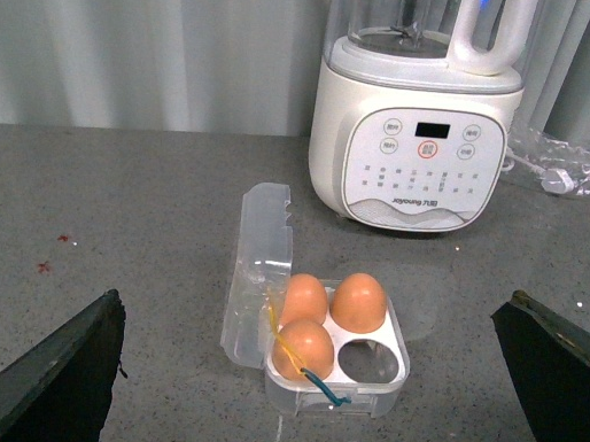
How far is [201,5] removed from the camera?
2.035ft

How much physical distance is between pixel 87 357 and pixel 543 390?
0.277 feet

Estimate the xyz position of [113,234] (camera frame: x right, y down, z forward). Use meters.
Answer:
(-0.194, 0.015, 0.479)

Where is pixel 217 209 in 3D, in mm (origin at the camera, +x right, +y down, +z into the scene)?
(-91, -14, 536)

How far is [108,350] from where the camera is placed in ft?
0.292

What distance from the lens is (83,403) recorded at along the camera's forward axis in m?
0.080

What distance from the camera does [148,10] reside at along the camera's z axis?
623mm

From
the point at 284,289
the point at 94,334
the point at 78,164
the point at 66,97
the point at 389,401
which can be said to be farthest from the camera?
the point at 66,97

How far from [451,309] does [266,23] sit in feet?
1.486

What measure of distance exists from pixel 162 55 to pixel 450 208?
45.9cm

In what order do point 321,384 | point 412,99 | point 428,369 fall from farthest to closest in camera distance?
point 412,99, point 428,369, point 321,384

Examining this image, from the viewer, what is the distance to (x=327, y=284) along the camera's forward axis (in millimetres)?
394

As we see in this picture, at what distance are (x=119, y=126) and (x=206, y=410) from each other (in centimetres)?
54.1

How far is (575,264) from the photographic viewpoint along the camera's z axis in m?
0.495

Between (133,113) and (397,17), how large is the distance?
0.420 meters

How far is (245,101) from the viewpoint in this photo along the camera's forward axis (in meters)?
0.697

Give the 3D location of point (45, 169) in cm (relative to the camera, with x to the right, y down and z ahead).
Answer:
(-33.5, -6.9, 59.3)

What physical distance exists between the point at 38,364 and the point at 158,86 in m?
0.672

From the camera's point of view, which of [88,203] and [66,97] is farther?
[66,97]

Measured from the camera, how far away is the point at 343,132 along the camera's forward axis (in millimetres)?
449

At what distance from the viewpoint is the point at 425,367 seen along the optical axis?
36.4 cm

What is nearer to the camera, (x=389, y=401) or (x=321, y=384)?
(x=321, y=384)

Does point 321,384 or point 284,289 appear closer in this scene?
point 284,289
